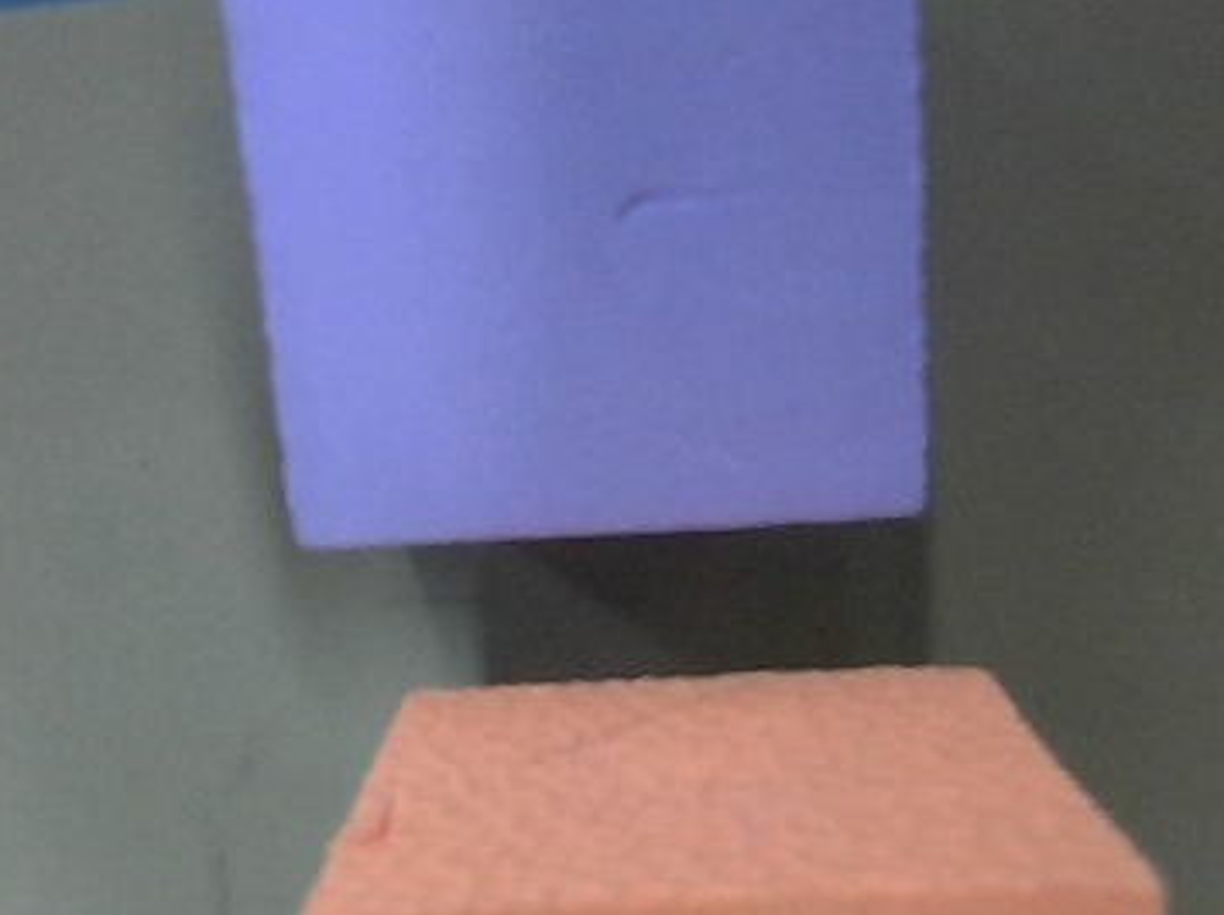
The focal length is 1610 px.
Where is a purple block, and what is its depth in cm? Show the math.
Pixel: (577, 107)
Opposite edges: (255, 214), (919, 172)
Apparent span = √((919 − 255)² + (214 − 172)²) = 665 px
Actual span ≈ 5.9 cm
Depth = focal length × actual span / apparent span = 1610 × 5.9 / 665 = 14.3 cm
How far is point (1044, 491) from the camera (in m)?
0.211
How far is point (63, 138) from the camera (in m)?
0.202
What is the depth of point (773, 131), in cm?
14.1
